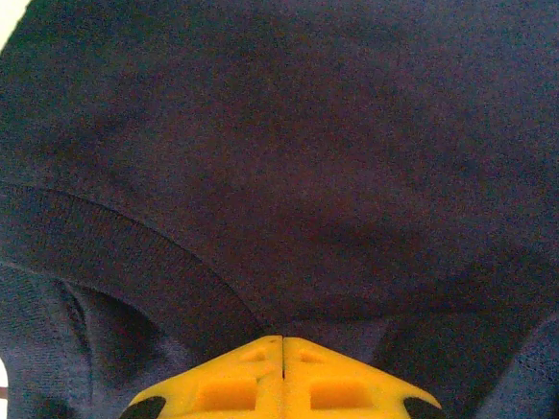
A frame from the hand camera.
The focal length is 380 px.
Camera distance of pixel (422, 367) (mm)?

around 107 mm

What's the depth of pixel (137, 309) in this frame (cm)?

around 10.1 cm

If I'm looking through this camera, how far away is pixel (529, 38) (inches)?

around 4.4 in

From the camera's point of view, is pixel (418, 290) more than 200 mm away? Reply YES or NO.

NO

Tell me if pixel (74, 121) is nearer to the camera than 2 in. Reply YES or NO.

NO

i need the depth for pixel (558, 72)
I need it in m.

around 0.113 m

